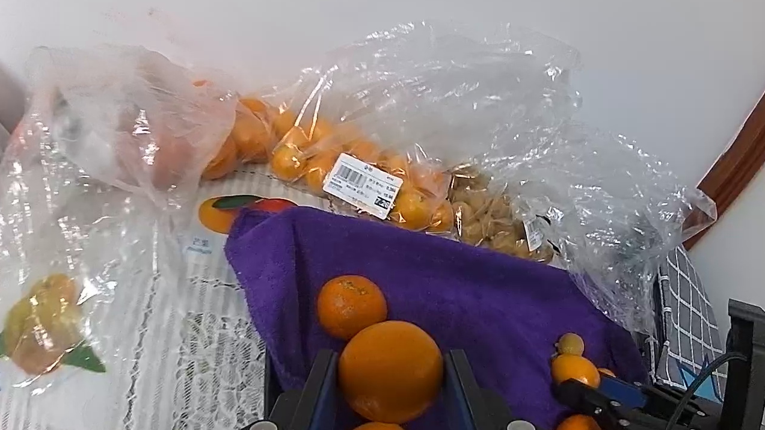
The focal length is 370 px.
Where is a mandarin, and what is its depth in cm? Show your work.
Pixel: (352, 307)
Endpoints: (319, 320), (379, 288)
Apparent size = √((379 - 319)² + (320 - 288)²) = 68 px
True size ≈ 4.0 cm
Depth = focal length · true size / apparent size = 370 · 4.0 / 68 = 21.8 cm
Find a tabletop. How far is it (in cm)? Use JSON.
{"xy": [96, 390], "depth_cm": 14.0}
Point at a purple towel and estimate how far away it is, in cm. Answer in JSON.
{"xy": [457, 282], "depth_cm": 29.0}
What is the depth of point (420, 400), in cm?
11.0
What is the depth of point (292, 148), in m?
0.286
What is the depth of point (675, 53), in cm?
32.6
